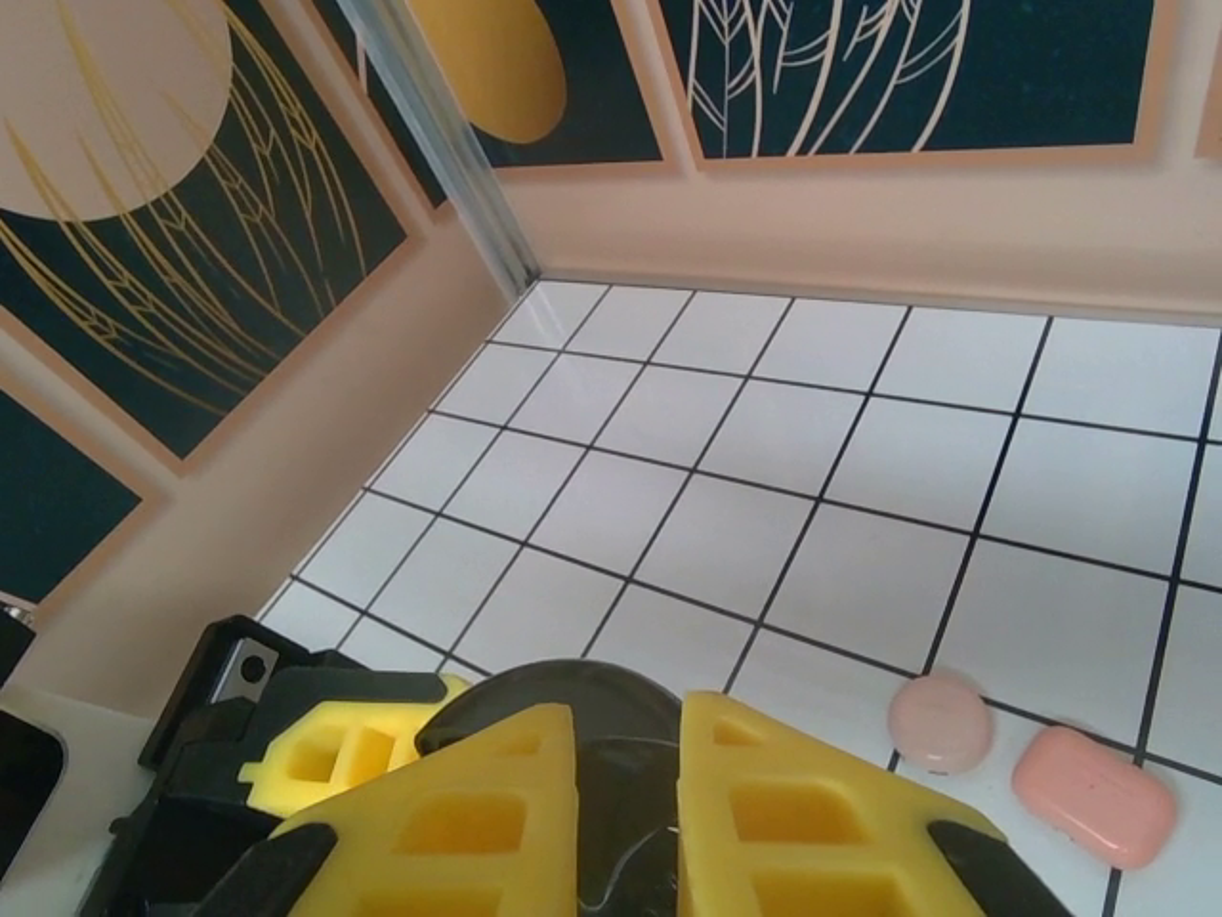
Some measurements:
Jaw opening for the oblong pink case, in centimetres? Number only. 4.2
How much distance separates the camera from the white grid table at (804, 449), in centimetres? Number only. 54.4
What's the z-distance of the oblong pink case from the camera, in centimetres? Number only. 33.3
